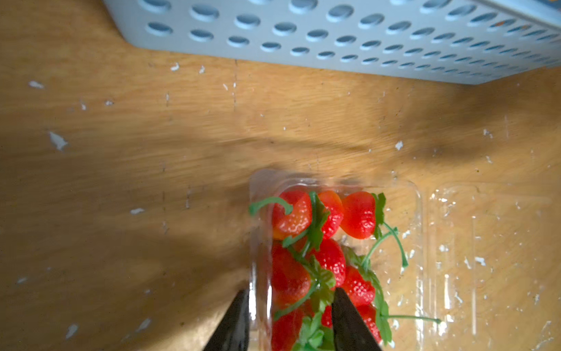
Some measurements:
In three-dimensional space, how far apart are the point at (480, 265) and the point at (496, 122), in cm? Number only. 13.2
In three-dimensional space, how far apart are the point at (199, 43) and the point at (400, 295), in cm? Number only. 19.7
In three-dimensional space, how far apart are the point at (173, 339) and the point at (421, 259), in cm? Number only. 17.6
What's the z-distance of the point at (421, 259) from the camera, in cm? Number only. 18.1
How far back from the lens is the point at (173, 339), in cm? Number only. 10.9
